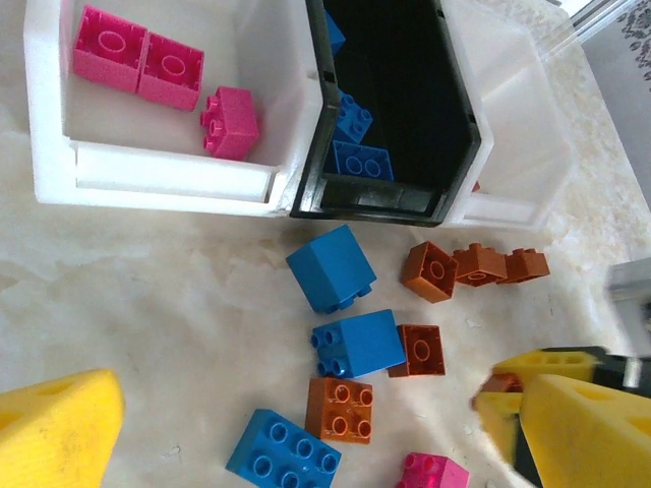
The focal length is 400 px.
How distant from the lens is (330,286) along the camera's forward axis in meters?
0.226

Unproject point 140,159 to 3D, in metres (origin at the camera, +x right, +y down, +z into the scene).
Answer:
(-0.080, -0.040, 0.180)

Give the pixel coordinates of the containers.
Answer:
[173,184]

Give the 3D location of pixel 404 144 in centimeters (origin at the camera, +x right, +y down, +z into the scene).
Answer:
(6.6, -7.9, 30.8)

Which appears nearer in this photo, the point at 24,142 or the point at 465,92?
the point at 24,142

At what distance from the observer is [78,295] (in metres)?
0.189

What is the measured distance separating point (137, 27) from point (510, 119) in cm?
31.3

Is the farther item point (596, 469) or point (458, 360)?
point (458, 360)

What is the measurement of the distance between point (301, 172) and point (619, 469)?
0.584 feet

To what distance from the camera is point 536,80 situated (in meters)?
0.345

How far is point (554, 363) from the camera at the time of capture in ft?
0.838

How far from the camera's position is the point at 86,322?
0.187 meters

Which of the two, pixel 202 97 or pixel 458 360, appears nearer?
pixel 202 97

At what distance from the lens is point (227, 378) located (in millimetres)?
211

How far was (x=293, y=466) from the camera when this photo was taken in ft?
0.636

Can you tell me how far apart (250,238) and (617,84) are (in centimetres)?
75.2

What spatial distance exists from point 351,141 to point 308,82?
0.090 m

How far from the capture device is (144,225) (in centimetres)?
21.5
